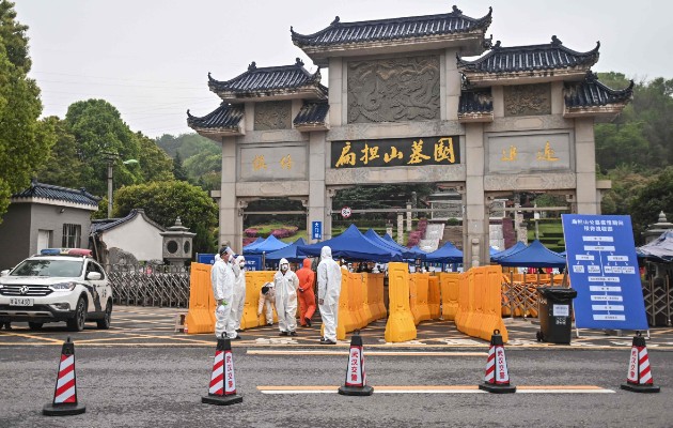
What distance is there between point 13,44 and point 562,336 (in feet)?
97.0

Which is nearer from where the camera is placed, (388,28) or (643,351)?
(643,351)

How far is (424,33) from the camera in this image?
23.4 m

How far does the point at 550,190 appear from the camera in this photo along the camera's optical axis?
74.2ft

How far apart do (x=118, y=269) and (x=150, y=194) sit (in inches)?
1002

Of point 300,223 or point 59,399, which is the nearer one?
point 59,399

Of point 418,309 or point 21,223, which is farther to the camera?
point 21,223

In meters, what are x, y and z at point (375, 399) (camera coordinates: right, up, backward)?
(0.44, -2.08, -7.42)

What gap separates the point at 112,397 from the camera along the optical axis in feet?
24.1

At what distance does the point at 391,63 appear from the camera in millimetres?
24641

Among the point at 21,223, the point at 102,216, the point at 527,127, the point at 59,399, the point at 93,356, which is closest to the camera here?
the point at 59,399

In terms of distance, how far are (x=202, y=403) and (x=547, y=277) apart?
69.6 feet

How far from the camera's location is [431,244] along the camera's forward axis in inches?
2467

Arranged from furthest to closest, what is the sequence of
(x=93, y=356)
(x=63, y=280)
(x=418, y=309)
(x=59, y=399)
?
1. (x=418, y=309)
2. (x=63, y=280)
3. (x=93, y=356)
4. (x=59, y=399)

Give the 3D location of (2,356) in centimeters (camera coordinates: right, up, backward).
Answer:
(-524, -224, -1041)

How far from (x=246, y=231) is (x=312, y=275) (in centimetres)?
5067

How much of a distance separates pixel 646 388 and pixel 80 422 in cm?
639

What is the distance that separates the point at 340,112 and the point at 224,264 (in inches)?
482

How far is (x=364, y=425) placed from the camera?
6152mm

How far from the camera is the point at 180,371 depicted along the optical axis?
9.24m

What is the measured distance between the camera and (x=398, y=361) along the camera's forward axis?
35.5 ft

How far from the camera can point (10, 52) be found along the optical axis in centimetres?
3250

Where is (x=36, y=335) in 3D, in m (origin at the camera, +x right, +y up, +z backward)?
(-6.34, -2.57, -14.03)
